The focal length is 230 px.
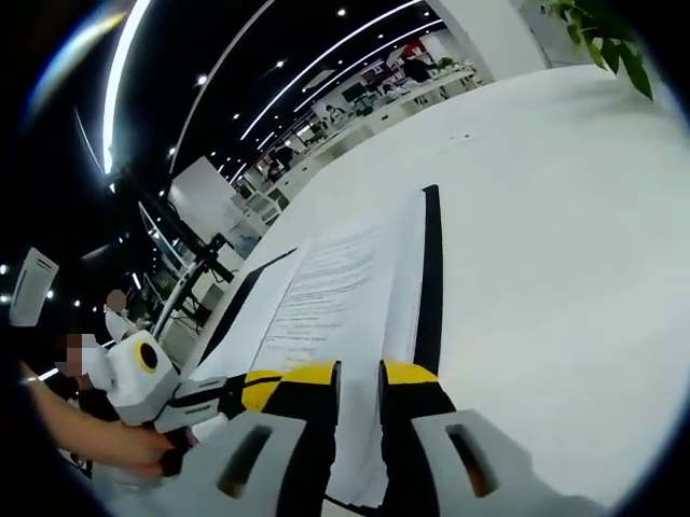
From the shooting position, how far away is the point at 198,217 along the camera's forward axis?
3530mm

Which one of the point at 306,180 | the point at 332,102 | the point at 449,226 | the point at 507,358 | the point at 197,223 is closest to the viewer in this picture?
the point at 507,358

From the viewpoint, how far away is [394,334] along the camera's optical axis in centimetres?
14.5

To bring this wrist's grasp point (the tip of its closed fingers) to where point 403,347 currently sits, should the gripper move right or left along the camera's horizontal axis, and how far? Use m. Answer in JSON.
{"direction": "right", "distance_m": 0.027}

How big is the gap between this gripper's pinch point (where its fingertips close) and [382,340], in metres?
0.028

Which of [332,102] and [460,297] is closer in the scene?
[460,297]

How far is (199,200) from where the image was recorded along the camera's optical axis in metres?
3.523

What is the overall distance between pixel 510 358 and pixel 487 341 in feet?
0.060

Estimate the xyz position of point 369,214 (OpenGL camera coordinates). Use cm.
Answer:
(2.1, 6.5, -30.4)

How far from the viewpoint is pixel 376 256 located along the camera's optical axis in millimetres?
226

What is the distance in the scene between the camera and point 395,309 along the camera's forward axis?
0.161 m

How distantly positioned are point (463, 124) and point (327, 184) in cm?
44.3

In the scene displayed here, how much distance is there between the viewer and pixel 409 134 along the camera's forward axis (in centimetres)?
55.3

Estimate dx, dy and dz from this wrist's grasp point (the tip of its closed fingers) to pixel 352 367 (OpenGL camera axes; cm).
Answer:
(-0.5, -1.0, -1.9)

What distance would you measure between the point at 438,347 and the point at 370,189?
337 millimetres

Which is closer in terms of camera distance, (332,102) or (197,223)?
(197,223)

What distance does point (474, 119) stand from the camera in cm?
35.6

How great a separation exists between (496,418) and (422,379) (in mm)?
49

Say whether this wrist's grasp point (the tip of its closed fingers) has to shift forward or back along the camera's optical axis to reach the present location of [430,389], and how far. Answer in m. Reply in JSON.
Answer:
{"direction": "back", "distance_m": 0.046}

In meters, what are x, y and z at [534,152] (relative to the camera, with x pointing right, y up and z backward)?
(0.211, 0.130, -0.180)

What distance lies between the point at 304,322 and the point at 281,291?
0.358 ft

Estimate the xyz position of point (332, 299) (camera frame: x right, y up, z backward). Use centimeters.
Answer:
(-2.1, -3.6, -21.9)

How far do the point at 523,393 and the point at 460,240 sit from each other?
0.132 metres

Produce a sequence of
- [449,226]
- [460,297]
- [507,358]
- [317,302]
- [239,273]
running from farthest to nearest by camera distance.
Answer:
[239,273]
[317,302]
[449,226]
[460,297]
[507,358]

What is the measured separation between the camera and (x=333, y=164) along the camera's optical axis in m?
0.947

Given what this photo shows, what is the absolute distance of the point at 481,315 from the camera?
12.3 cm
